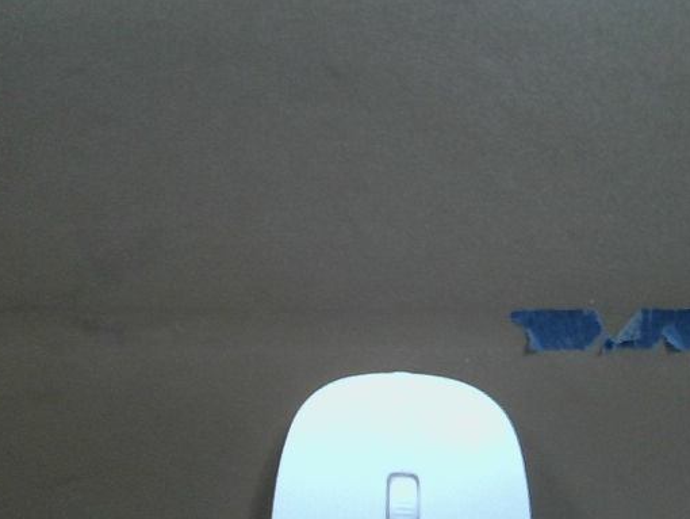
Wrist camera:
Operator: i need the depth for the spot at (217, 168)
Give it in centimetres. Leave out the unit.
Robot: 15.5
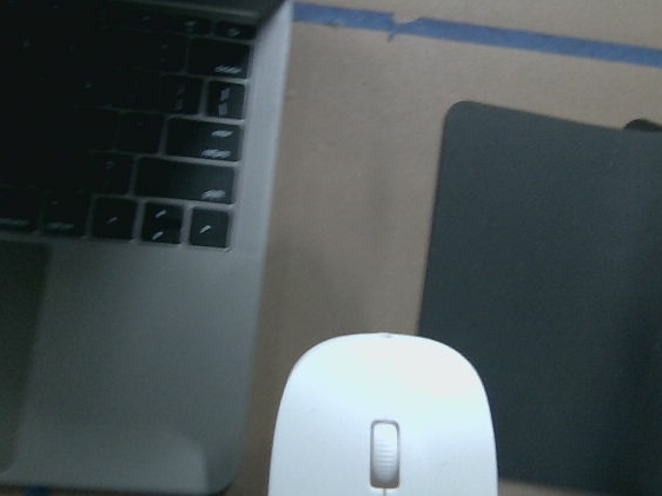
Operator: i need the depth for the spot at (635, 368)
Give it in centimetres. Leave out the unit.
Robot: 23.1
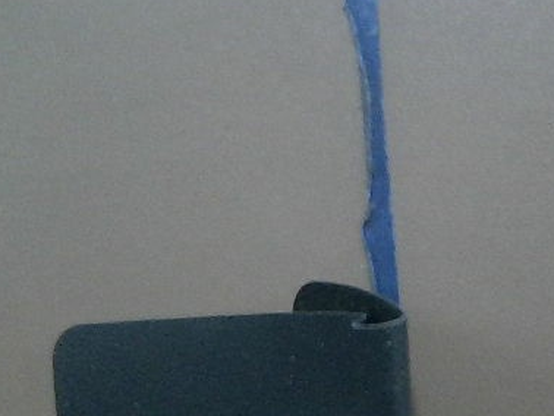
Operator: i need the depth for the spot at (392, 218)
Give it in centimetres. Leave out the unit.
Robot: 18.9
